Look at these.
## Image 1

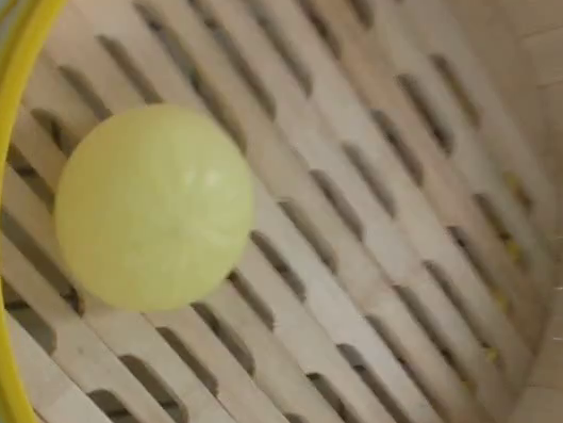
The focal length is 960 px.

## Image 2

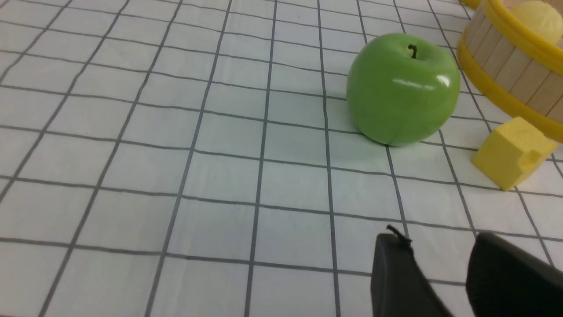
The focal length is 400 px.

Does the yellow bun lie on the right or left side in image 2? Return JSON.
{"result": "right"}
